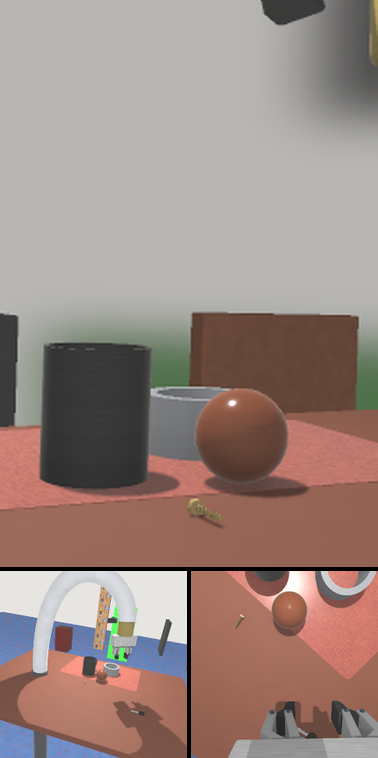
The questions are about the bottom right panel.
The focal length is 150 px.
[INFO] depth at the key near (308, 734): 379 millimetres
[INFO] which farther the ball near (289, 610) vs the bolt near (239, 620): the bolt
[INFO] camera-to-surface at (267, 651) distance: 333 millimetres
